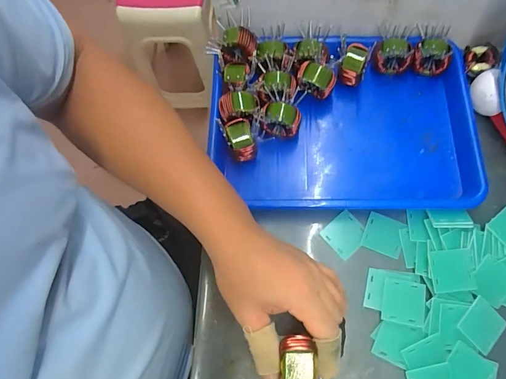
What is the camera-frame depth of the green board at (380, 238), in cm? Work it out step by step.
Edges: (363, 231), (401, 246)
Actual size across the line of sight: about 4.8 cm
Apparent size = sqrt((401 - 363)^2 + (246 - 231)^2) = 41 px
Focal length: about 350 px
Depth = focal length * actual size / apparent size = 350 * 4.8 / 41 = 41.0 cm
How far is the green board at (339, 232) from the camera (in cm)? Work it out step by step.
Edges: (331, 220), (358, 248)
Actual size across the line of sight: about 4.6 cm
Apparent size = sqrt((358 - 331)^2 + (248 - 220)^2) = 39 px
Depth = focal length * actual size / apparent size = 350 * 4.6 / 39 = 41.3 cm
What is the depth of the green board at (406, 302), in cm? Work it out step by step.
Edges: (403, 279), (403, 324)
Actual size across the line of sight: about 4.9 cm
Apparent size = 324 - 279 = 45 px
Depth = focal length * actual size / apparent size = 350 * 4.9 / 45 = 38.1 cm
